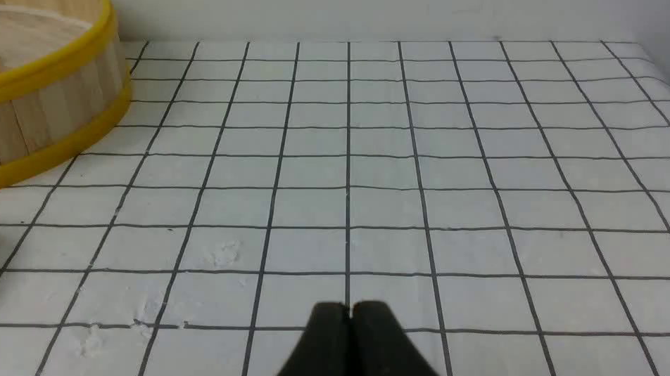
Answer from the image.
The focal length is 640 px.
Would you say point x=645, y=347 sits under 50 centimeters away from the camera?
yes
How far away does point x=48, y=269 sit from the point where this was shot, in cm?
35.1 centimeters
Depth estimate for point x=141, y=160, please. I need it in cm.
43.6 centimeters
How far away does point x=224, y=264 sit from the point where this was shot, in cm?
35.1 centimeters
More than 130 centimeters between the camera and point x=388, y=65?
no
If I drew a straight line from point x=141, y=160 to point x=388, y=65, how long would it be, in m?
0.228 meters
